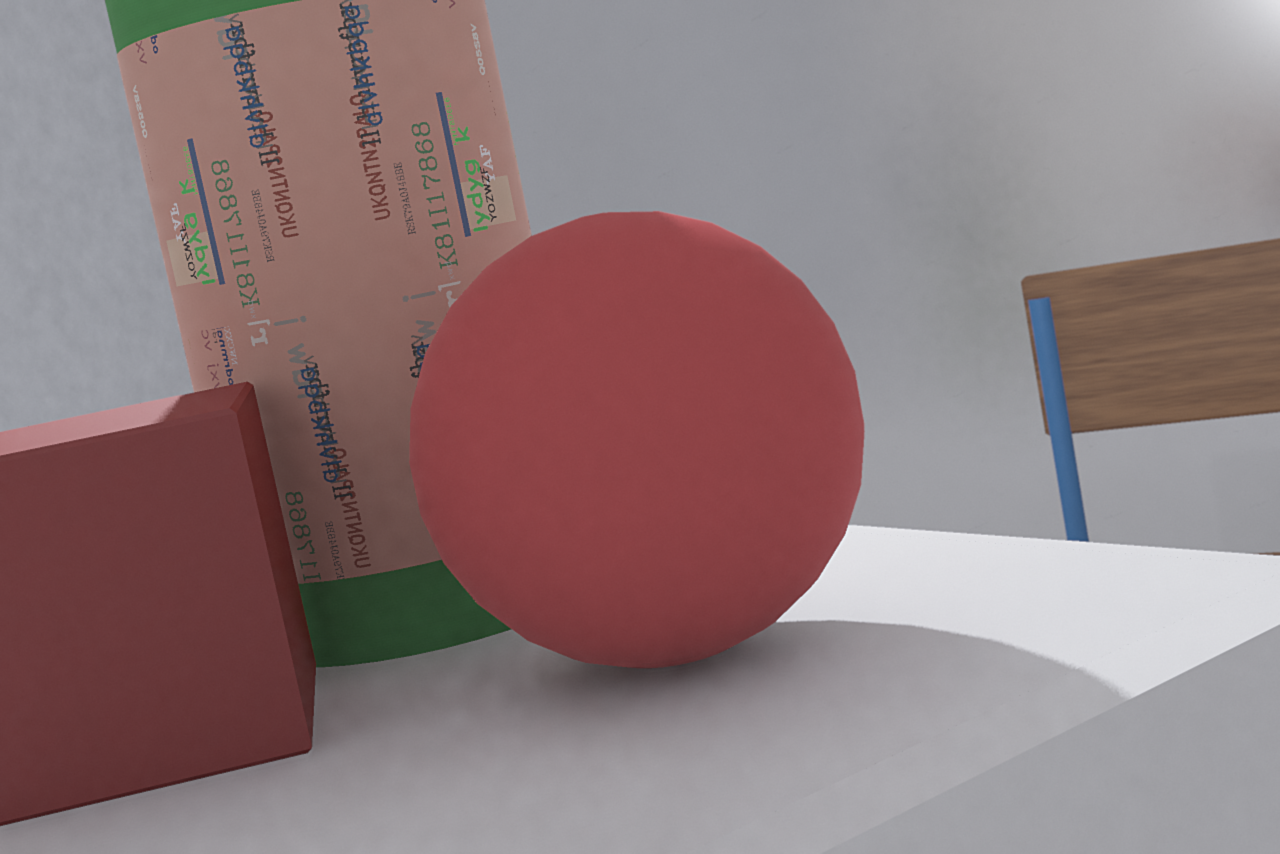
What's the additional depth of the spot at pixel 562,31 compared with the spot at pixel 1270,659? 385.8cm
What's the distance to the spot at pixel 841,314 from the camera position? 390.6cm
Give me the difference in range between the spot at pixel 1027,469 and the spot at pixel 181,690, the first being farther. 354.5cm
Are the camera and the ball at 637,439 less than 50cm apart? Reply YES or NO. YES
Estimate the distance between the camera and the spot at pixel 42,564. 23.6cm
